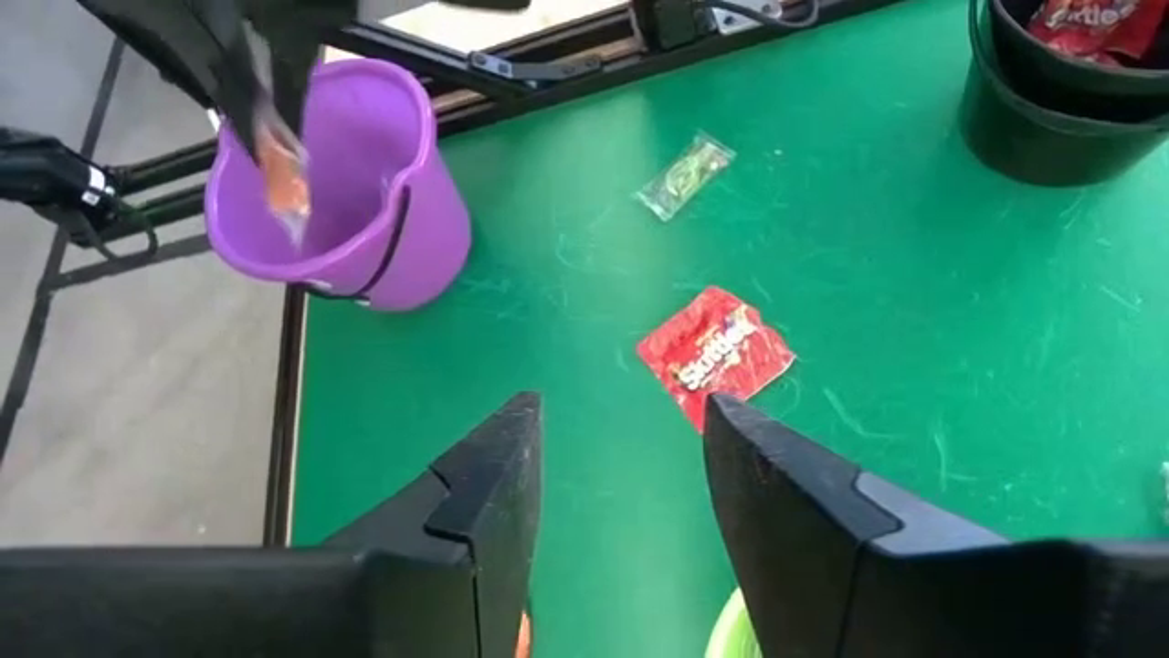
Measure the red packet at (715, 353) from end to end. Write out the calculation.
Actual size ~ 7.7 cm
Endpoints: (668, 390), (760, 318)
Size in the image = sqrt((760 - 668)**2 + (390 - 318)**2) = 117 px
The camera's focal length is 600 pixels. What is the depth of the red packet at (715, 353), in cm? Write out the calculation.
Depth = focal length * actual size / size in the image = 600 * 7.7 / 117 = 39.5 cm
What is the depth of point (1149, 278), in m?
0.347
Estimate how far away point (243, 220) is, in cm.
40.1
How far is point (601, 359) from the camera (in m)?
0.420
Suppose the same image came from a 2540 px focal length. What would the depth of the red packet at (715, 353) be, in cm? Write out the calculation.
Depth = focal length * actual size / size in the image = 2540 * 7.7 / 117 = 167.2 cm
